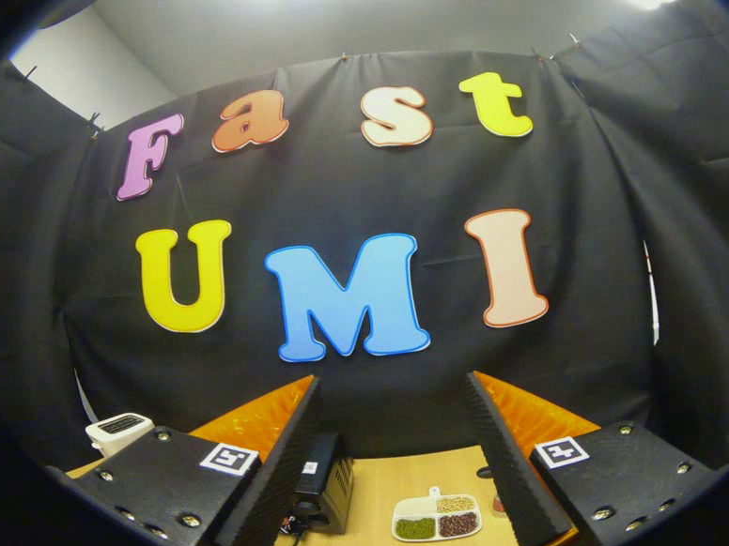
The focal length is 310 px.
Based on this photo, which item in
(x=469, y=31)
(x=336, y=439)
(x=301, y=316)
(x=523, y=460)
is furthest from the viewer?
(x=469, y=31)

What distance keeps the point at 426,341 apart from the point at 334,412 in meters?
0.295

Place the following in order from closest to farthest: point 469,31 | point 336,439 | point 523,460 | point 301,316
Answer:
1. point 523,460
2. point 336,439
3. point 301,316
4. point 469,31

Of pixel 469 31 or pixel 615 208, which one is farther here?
pixel 469 31

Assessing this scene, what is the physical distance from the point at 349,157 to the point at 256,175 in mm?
246

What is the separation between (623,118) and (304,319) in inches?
40.81

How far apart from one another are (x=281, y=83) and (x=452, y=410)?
113.8 centimetres

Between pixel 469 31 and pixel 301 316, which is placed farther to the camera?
pixel 469 31

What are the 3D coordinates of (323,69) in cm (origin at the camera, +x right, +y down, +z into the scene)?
(-14.3, -71.5, 73.4)

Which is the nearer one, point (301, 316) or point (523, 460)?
point (523, 460)

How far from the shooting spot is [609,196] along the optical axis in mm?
568

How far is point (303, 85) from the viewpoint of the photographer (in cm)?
72.6

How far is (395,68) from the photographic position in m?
0.724

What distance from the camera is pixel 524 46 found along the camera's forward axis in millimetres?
730

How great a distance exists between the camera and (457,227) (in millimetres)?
661

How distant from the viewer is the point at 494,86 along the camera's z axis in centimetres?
68.2

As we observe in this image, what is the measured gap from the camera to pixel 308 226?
0.684 metres

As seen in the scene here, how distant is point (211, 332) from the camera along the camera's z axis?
2.225 ft

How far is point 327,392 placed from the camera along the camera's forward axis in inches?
25.68

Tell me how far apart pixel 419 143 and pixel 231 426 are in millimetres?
763

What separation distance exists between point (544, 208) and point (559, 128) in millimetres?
314

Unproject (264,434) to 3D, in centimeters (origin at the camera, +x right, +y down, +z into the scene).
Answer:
(-3.9, 7.0, 9.5)

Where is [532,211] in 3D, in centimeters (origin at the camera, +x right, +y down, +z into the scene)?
(40.6, -16.5, 63.4)
